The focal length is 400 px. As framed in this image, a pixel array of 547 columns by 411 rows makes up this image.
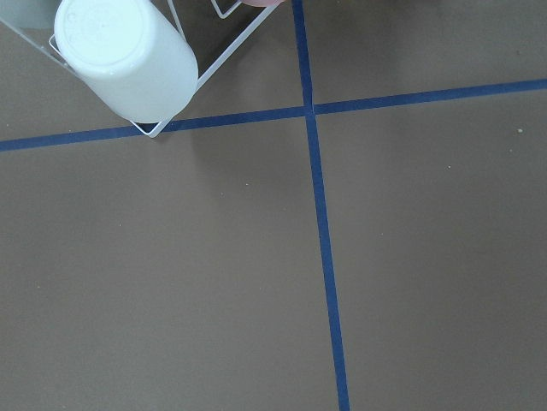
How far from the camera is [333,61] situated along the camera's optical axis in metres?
0.380

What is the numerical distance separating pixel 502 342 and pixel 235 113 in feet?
1.099

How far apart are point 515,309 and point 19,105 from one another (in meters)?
0.514

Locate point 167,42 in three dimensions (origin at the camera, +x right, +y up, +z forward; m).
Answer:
(-0.064, 0.099, 0.239)

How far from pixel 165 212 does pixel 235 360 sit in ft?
0.509

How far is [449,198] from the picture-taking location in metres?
0.378

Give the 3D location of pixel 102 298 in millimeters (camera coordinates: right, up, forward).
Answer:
(-164, -86, 379)

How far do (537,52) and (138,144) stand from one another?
1.287 ft

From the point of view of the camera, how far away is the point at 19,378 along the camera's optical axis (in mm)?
379

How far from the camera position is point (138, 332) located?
379 mm

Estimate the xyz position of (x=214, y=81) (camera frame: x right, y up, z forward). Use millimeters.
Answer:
(-57, 120, 380)

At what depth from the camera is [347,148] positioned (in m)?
0.379

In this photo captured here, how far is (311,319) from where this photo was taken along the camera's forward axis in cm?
37.8

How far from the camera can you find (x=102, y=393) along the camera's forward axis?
0.379m

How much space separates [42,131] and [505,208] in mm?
449

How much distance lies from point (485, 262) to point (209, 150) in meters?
0.284

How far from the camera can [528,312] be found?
377mm

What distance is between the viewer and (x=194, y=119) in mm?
380
